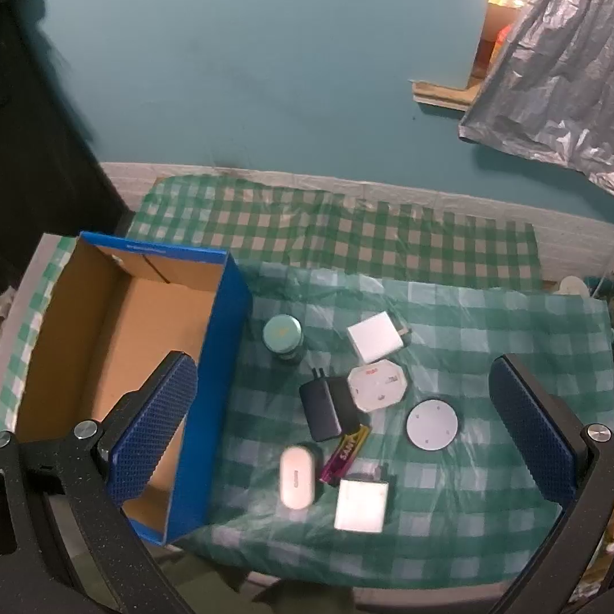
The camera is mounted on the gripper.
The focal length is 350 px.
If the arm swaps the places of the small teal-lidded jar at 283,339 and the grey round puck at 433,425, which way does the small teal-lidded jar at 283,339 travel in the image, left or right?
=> Right
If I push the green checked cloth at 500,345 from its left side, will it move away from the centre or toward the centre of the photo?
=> Away from the centre
